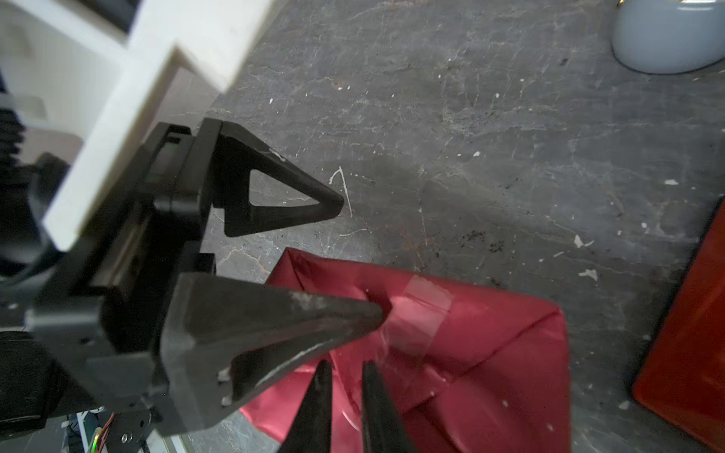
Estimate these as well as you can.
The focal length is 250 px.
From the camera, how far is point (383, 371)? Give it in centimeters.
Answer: 10.2 centimeters.
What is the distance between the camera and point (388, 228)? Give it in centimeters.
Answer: 27.0 centimeters.
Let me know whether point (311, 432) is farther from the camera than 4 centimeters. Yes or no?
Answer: Yes.
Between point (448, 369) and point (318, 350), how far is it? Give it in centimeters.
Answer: 5.1 centimeters.
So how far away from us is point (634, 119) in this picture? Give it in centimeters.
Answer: 21.6 centimeters.
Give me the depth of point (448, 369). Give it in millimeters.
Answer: 94 millimeters.
